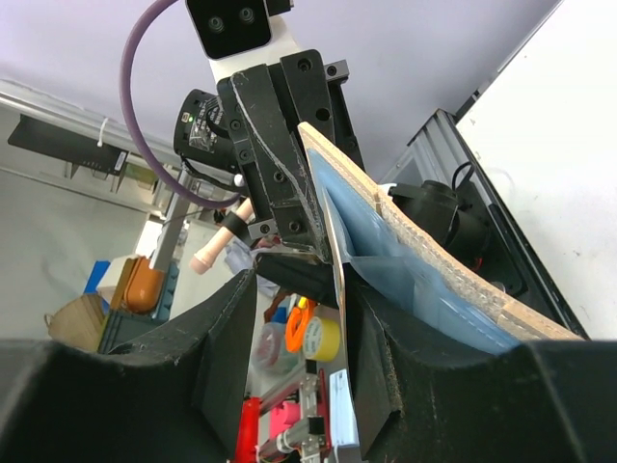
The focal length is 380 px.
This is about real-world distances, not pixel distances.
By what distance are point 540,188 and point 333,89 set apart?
354 millimetres

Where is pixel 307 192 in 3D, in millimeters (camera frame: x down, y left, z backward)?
(-17, 0, -174)

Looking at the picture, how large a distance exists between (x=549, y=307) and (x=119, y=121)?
27.82 inches

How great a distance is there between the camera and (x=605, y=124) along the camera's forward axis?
0.411 m

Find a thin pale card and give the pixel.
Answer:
(337,265)

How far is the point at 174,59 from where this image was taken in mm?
584

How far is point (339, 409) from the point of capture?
640 millimetres

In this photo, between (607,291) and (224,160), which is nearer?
(224,160)

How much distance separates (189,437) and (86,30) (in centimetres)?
65.3

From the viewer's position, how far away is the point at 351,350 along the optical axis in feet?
0.393

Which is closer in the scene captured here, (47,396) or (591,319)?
(47,396)

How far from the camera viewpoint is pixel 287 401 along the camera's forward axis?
2.838 feet

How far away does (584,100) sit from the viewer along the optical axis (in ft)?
1.450

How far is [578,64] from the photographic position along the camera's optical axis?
0.463 m

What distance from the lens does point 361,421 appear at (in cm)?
10.2

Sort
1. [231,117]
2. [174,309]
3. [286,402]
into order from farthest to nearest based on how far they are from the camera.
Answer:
[174,309] → [286,402] → [231,117]

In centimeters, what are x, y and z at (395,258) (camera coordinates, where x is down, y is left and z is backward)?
(0.9, -2.7, -11.6)

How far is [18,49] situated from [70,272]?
2.223m
